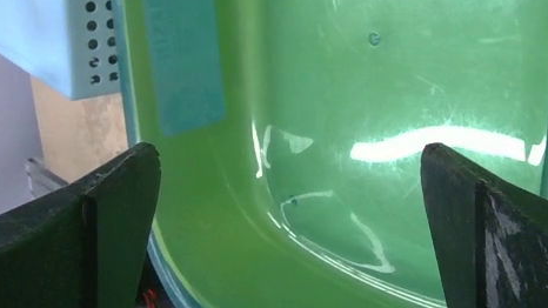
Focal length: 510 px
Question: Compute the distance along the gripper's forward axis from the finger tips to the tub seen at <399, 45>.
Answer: 0.114 m forward.

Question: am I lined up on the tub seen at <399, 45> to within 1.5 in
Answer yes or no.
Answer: No.

